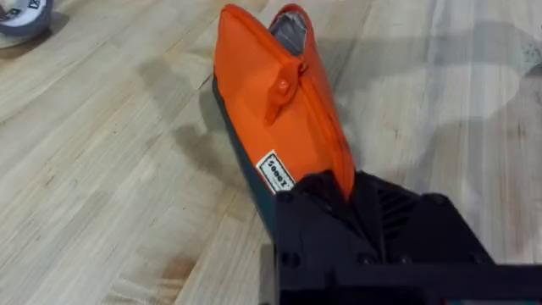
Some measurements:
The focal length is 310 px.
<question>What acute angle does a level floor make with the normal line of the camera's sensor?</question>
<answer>54 degrees</answer>
